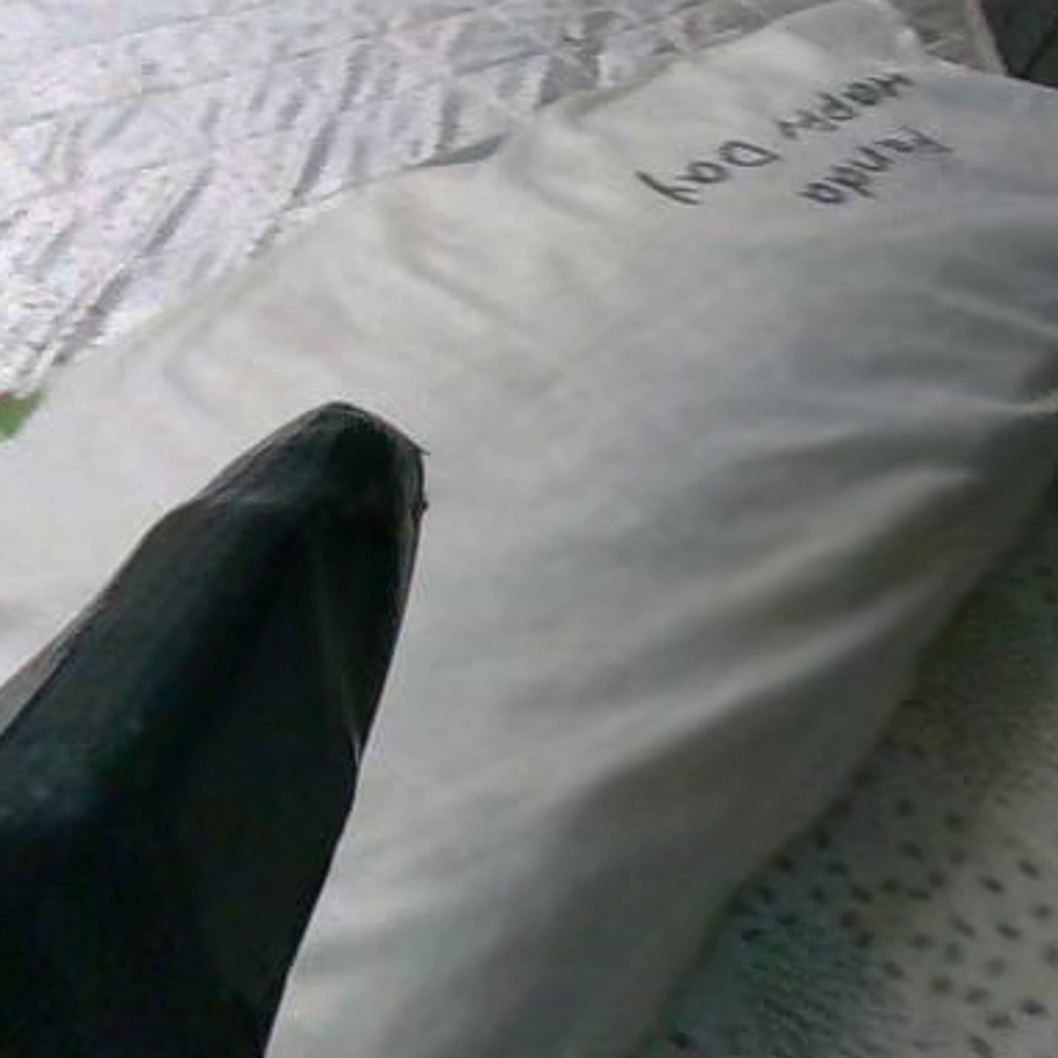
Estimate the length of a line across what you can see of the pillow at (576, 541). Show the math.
Physical size ≈ 29.5 cm
Endpoints: (228, 281), (862, 755)
Size in pixels = √((862 − 228)² + (755 − 281)²) = 792 px
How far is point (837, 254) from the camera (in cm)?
43.4
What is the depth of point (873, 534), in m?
0.38
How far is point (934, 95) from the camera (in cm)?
53.2
